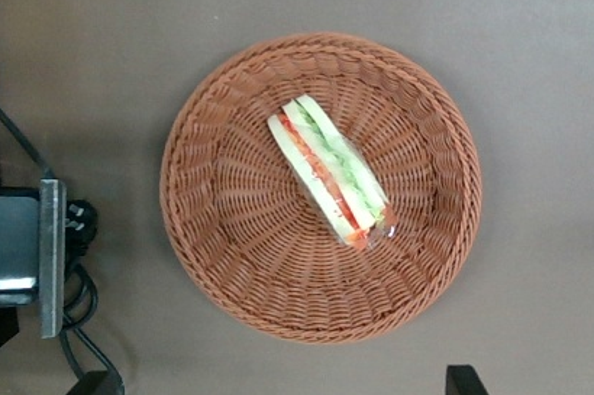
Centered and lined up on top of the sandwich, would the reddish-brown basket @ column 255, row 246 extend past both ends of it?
Yes
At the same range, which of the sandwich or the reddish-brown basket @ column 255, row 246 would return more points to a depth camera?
The reddish-brown basket
